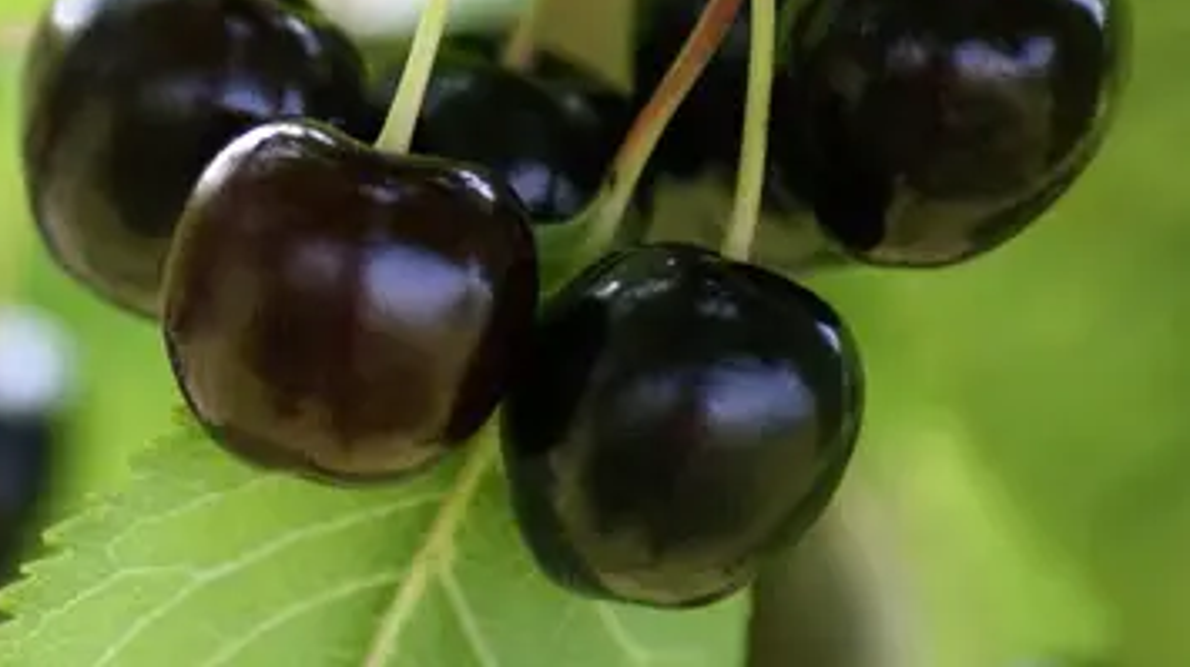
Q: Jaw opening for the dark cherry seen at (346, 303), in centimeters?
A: 2.4 cm wide.
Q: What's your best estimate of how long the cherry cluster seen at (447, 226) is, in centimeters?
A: I'd say 6.9 cm.
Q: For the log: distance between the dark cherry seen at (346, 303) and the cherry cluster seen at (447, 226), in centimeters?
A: roughly 0.8 cm
